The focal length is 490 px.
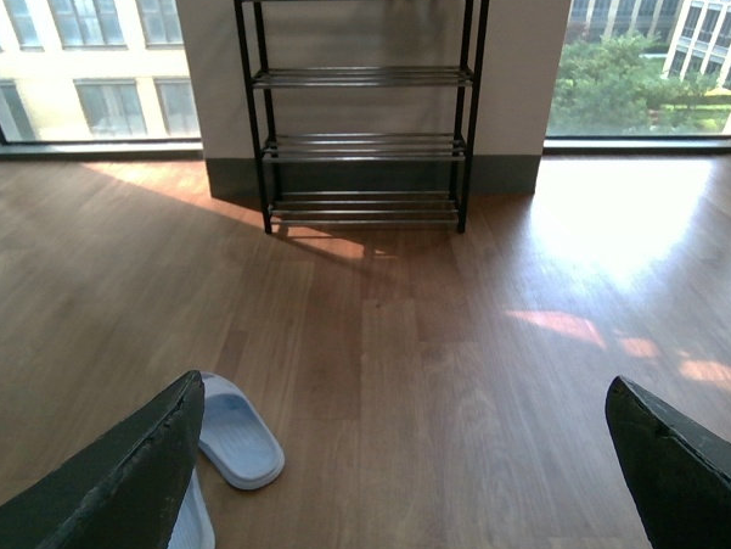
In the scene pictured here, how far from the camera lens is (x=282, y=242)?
1207 mm

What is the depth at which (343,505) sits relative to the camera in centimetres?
61.4

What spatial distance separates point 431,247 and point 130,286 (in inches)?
26.92

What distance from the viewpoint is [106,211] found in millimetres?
1383

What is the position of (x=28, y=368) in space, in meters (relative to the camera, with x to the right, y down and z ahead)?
(-0.576, 0.160, 0.819)

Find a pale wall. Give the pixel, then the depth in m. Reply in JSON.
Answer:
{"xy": [202, 80], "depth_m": 1.227}

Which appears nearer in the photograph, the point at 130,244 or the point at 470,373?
the point at 470,373

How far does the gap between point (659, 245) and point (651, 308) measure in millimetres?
303

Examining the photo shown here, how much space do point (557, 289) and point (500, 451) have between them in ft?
1.49

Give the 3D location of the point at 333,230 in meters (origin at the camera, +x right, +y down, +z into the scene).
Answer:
(-0.082, -0.113, 1.260)

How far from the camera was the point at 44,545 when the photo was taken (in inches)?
2.23

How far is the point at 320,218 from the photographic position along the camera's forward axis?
1313 millimetres

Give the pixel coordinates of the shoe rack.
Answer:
(363,141)

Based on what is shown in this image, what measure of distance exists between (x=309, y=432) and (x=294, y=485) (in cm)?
8.3

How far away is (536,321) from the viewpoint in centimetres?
91.3

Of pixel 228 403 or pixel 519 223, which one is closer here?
pixel 228 403

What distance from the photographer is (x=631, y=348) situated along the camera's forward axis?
0.84 m

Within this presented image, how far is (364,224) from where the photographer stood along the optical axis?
129.3cm

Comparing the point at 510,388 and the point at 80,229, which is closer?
the point at 510,388
